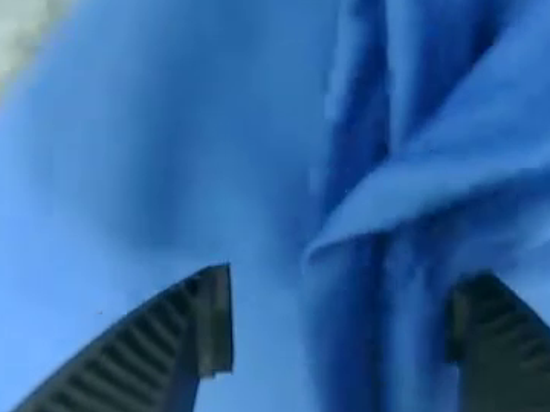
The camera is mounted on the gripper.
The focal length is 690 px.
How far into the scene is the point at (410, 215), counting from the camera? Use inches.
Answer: 4.8 in
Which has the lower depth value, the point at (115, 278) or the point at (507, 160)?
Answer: The point at (507, 160)
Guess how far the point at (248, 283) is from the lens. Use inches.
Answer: 5.6 in
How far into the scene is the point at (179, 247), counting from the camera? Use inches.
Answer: 5.6 in
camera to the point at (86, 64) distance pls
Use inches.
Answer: 5.2 in
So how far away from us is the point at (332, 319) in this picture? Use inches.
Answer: 5.1 in
